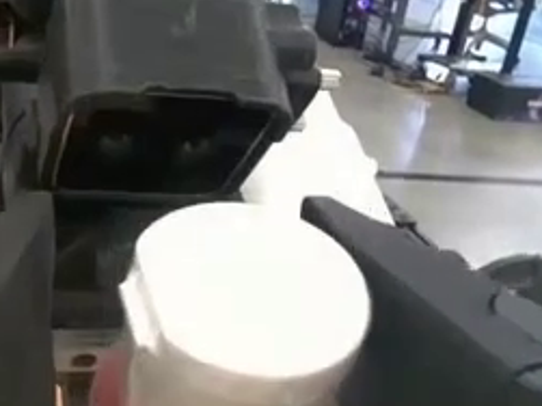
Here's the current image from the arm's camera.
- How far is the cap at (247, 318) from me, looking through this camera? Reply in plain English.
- Roughly 0.083 metres.
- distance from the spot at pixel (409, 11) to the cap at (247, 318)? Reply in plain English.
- Close to 5.312 metres.
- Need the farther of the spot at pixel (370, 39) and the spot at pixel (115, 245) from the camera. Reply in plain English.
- I think the spot at pixel (370, 39).
